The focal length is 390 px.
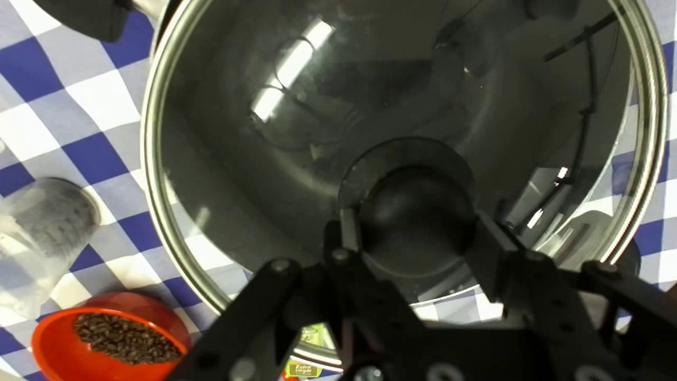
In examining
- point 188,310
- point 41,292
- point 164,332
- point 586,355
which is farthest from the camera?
point 188,310

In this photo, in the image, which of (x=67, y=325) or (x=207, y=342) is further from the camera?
(x=67, y=325)

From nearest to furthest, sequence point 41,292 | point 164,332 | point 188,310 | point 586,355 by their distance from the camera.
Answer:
1. point 586,355
2. point 41,292
3. point 164,332
4. point 188,310

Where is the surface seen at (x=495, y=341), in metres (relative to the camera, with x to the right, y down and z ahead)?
(0.037, 0.036, 0.092)

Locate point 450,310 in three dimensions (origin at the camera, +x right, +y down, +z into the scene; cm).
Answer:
(11.6, 12.3, 40.3)

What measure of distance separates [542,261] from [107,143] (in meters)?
0.324

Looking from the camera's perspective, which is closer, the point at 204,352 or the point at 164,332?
the point at 204,352

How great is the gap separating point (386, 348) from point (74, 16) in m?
0.215

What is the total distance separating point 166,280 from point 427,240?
1.030 ft

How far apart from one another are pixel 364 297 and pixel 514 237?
0.075 metres

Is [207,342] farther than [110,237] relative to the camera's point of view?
No

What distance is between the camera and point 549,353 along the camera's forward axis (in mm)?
78

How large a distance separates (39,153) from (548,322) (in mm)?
380

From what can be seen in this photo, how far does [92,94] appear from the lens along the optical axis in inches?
11.73

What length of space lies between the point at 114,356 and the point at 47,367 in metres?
0.057

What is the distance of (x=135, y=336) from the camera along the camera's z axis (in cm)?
39.8

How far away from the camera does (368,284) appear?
10.4cm

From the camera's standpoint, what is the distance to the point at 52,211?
11.75 inches

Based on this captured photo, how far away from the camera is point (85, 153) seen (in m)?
0.320

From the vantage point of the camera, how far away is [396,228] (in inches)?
5.96

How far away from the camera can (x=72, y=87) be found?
0.295 metres

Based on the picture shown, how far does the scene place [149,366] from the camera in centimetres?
41.7

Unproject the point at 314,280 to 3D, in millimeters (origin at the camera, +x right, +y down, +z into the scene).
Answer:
(-8, 28, 120)
